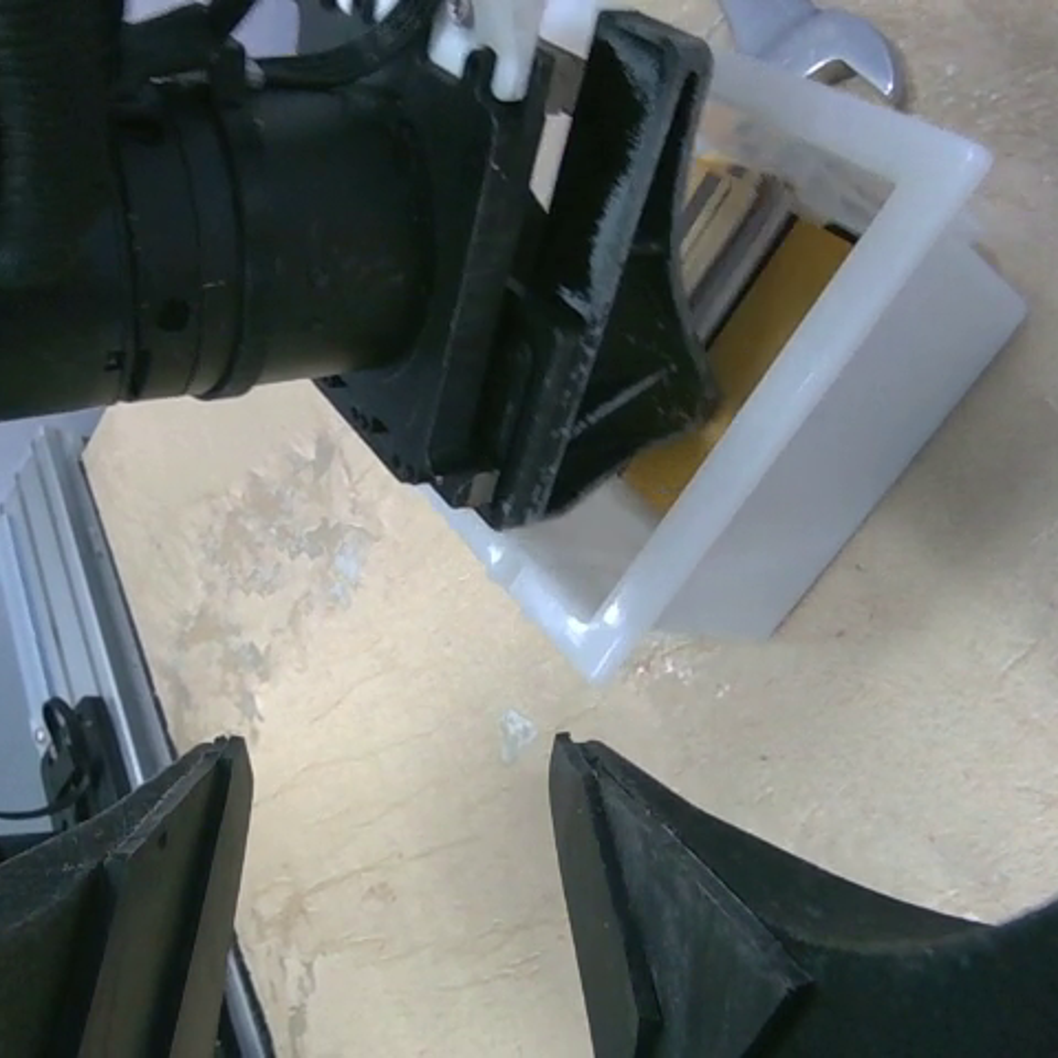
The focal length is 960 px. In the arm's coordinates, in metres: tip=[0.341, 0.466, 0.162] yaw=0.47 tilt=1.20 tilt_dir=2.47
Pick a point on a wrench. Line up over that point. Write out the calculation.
Wrench: pixel (827, 45)
Where the gripper would land: (804, 720)
Gap right in the picture ≈ 0.024 m
Gap up in the picture ≈ 0.183 m
Picture right, in the arm's axes = (cos(yaw), sin(yaw)) = (cos(0.47), sin(0.47)) = (0.892, 0.453)
Picture up, in the arm's axes = (-sin(yaw), cos(yaw)) = (-0.453, 0.892)
Move = gap right × picture right + gap up × picture up = 0.024 × (0.892, 0.453) + 0.183 × (-0.453, 0.892) = (-0.061, 0.174) m
Target = tip + move = (0.341, 0.466) + (-0.061, 0.174) = (0.280, 0.640) m
Distance to move = √((-0.061)² + 0.174²) = 0.184 m
Lined up before the move (within 0.02 m)? 0.184 ≥ 0.02, so no
